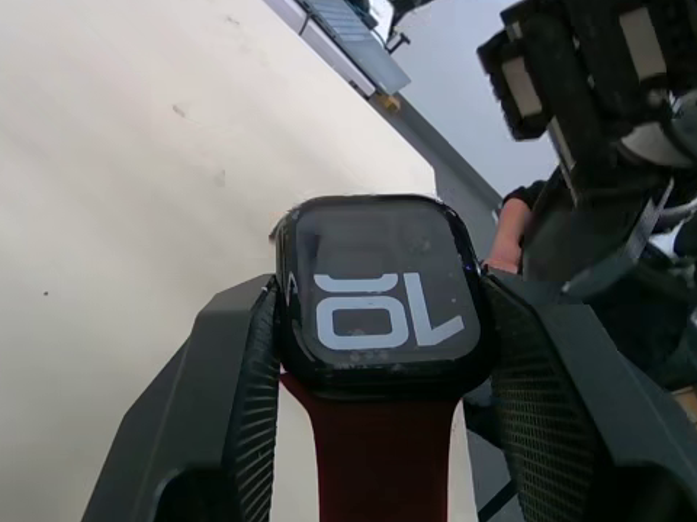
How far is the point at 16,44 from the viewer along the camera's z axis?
0.823 feet

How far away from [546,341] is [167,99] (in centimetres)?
30.0

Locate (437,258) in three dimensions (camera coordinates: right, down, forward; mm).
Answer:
(15, 0, 97)

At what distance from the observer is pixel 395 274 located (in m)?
0.094

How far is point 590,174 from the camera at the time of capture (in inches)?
7.25

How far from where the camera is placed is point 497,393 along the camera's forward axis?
9.5cm

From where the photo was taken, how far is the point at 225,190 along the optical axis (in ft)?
1.007

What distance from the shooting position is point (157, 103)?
0.311 m

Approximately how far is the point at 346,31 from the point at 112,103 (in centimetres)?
83.3

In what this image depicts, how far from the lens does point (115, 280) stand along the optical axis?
0.688ft

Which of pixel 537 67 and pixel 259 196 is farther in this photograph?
pixel 259 196

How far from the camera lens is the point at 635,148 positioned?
0.641ft

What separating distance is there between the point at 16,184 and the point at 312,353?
0.170 metres

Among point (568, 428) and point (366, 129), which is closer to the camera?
point (568, 428)

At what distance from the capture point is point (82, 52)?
0.286 meters

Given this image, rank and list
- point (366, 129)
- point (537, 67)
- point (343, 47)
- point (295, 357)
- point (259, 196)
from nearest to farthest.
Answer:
point (295, 357) < point (537, 67) < point (259, 196) < point (366, 129) < point (343, 47)

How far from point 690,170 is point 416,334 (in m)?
0.170

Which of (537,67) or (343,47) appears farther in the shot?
(343,47)

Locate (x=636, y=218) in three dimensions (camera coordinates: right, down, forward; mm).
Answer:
(92, -14, 184)

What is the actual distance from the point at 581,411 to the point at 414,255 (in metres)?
0.041

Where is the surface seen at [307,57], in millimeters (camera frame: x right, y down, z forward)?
(-48, -223, 608)

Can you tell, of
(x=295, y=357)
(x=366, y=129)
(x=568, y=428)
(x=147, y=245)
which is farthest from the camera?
(x=366, y=129)
